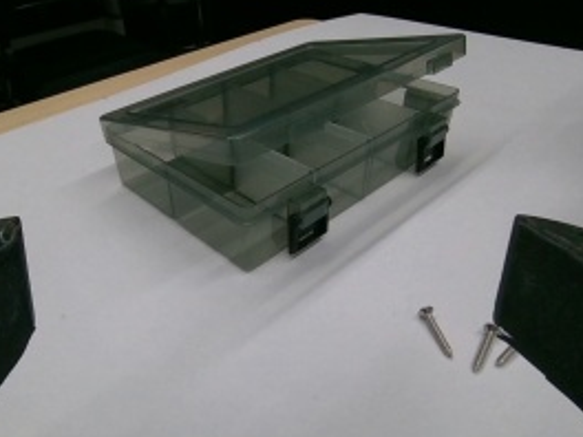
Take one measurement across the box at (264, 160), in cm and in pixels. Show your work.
True span ≈ 21.0 cm
Edges: (148, 202), (456, 93)
Apparent span = √((456 - 148)² + (202 - 93)²) = 327 px
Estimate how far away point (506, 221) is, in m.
0.267
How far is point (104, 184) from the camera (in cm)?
32.2
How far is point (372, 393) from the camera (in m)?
0.185
